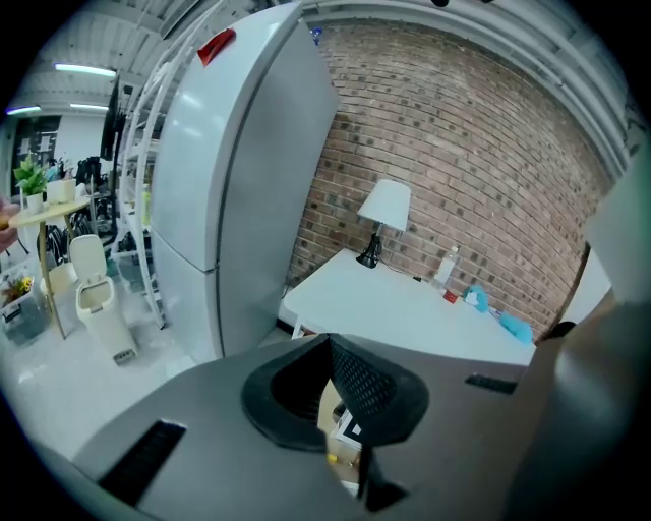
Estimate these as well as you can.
the spot at x=334, y=115 depth estimate (cm) ... 62.0
the spot at x=327, y=170 camera depth (cm) ... 77.7
the spot at x=367, y=173 to the spot at x=318, y=303 straight line (cm) ... 69.7
